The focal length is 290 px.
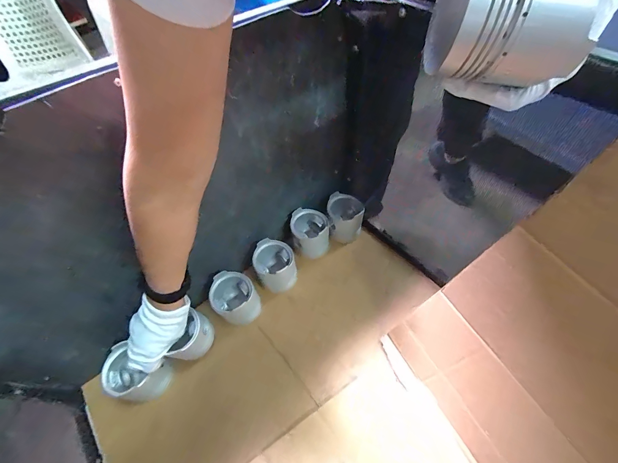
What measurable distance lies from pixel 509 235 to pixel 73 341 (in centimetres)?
65.2

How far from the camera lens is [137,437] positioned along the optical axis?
500 mm

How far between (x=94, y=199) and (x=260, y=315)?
1.186ft

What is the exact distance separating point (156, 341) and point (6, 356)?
0.19 meters

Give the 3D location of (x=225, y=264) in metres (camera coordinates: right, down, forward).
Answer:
(-0.182, 0.072, 0.635)

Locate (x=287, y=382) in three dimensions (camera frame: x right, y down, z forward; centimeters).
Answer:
(-3.8, 27.6, 52.9)

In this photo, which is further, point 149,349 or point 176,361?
point 176,361

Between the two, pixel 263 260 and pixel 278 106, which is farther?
pixel 263 260

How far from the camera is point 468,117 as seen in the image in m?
0.96

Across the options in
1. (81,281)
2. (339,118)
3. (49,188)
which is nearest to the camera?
(49,188)

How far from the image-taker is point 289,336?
580mm

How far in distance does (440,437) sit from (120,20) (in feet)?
2.08

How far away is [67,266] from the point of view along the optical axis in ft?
1.29

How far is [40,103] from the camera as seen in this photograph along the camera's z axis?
269 mm

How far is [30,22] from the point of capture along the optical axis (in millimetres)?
866

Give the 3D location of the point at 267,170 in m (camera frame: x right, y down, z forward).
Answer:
(-0.074, -0.110, 0.523)

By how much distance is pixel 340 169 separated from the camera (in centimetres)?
65.6

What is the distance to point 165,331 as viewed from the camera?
0.45 m

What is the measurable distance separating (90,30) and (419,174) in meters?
1.29

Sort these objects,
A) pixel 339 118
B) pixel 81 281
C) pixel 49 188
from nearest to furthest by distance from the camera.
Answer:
1. pixel 49 188
2. pixel 81 281
3. pixel 339 118

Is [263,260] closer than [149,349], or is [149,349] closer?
[149,349]

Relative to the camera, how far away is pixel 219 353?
57.5 cm

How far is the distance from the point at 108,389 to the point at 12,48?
1053mm
